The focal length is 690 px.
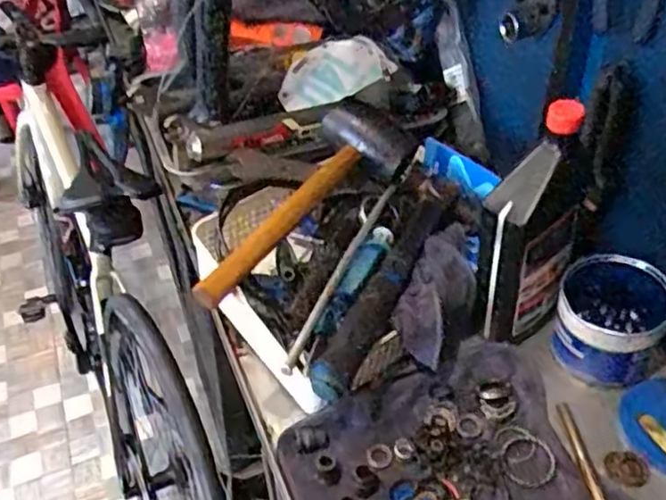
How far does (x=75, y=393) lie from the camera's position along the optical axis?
1731 millimetres

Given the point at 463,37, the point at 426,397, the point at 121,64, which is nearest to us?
the point at 426,397

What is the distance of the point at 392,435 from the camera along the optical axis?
66.2 cm

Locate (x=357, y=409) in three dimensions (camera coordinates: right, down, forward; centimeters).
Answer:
(2.4, 15.7, 68.0)

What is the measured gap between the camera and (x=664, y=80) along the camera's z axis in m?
0.61

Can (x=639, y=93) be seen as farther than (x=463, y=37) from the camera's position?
No

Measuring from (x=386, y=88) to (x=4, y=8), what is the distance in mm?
1517

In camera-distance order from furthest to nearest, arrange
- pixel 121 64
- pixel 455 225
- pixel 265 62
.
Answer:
1. pixel 121 64
2. pixel 265 62
3. pixel 455 225

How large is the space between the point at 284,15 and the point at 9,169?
1630 millimetres

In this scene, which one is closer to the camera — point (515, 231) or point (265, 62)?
point (515, 231)

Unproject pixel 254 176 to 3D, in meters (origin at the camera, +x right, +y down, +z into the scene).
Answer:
(-0.098, -0.092, 0.862)

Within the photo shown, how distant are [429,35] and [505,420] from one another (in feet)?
1.75

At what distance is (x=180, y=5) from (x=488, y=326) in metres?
0.61

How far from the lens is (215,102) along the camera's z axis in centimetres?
90.2

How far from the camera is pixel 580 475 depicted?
0.63m

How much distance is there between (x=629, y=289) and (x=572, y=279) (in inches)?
2.20

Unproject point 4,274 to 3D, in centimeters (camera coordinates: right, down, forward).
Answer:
(-97.4, 7.3, 201.4)

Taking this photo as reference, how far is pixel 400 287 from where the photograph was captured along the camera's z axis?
26.98 inches

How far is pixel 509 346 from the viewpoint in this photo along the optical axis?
0.73 m

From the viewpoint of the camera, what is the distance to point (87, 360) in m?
1.48

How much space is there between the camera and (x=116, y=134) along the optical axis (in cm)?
124.3

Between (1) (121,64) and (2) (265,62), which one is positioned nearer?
(2) (265,62)

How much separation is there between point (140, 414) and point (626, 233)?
1.05 m
